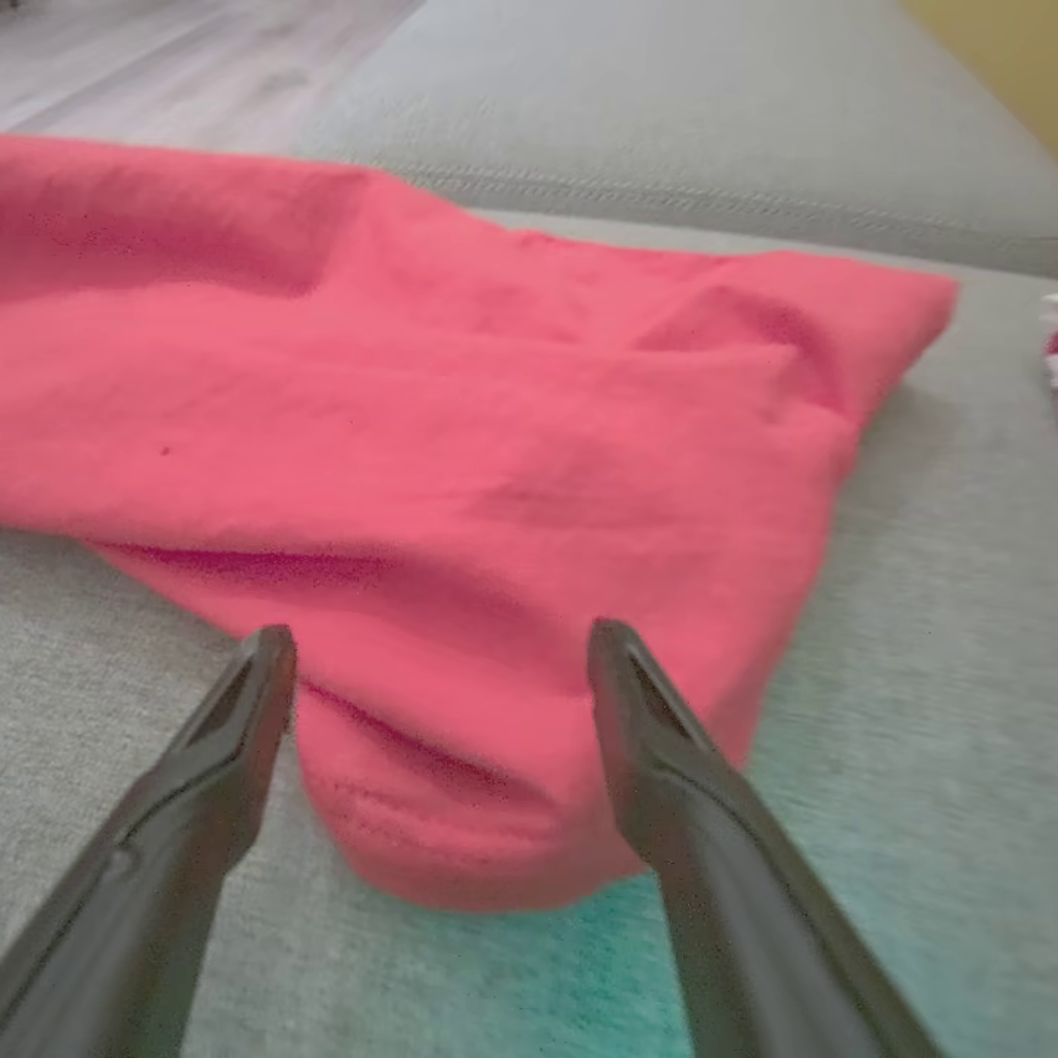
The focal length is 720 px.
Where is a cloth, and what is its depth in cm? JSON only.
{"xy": [423, 431], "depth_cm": 13.2}
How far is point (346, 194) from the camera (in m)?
0.204
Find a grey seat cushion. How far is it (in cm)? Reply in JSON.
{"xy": [783, 119], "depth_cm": 45.4}
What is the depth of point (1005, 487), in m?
0.184
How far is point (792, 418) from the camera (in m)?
0.154
